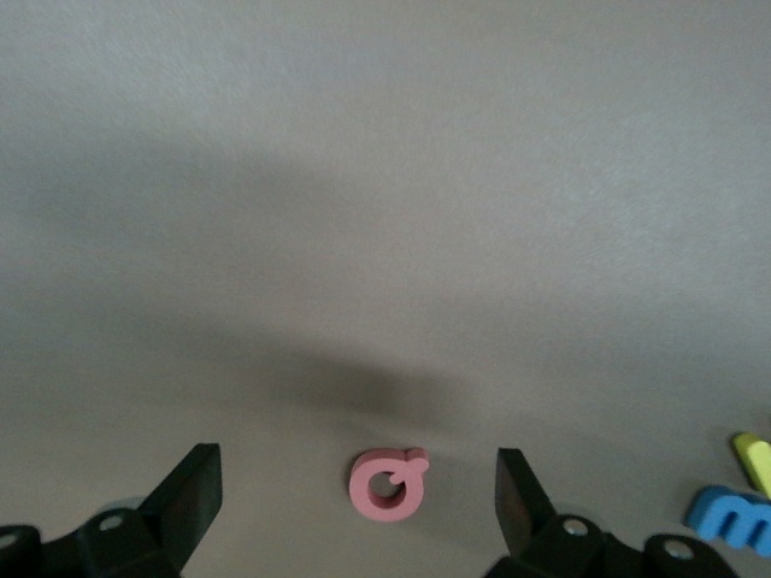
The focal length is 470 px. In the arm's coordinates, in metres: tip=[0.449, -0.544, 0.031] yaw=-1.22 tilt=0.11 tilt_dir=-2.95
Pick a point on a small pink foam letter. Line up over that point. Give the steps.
Small pink foam letter: pixel (405, 466)
Spot straight below the gripper: (367, 417)
Error right in the picture ≈ 0.016 m
Error up in the picture ≈ -0.021 m
Picture right, in the arm's axes = (cos(yaw), sin(yaw)) = (cos(-1.22), sin(-1.22)) = (0.344, -0.939)
Picture up, in the arm's axes = (-sin(yaw), cos(yaw)) = (0.939, 0.344)
Move = error right × picture right + error up × picture up = 0.016 × (0.344, -0.939) + (-0.021) × (0.939, 0.344) = (-0.014, -0.022) m
New position = tip + move = (0.449, -0.544) + (-0.014, -0.022) = (0.435, -0.566) m
Length of the move = √((-0.014)² + (-0.022)²) = 0.026 m
Already lined up (within 0.02 m)? 0.026 ≥ 0.02, so no
